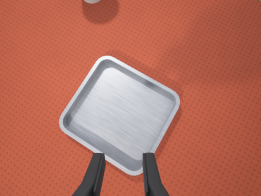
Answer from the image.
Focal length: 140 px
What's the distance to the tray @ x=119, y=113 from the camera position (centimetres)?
24.4 cm
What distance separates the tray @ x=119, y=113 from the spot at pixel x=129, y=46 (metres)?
0.134 m
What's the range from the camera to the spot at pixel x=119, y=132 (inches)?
9.4 in
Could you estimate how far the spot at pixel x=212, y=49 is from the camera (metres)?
0.262 m
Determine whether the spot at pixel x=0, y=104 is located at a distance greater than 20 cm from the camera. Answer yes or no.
yes
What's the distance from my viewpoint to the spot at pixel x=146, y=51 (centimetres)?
26.5 cm
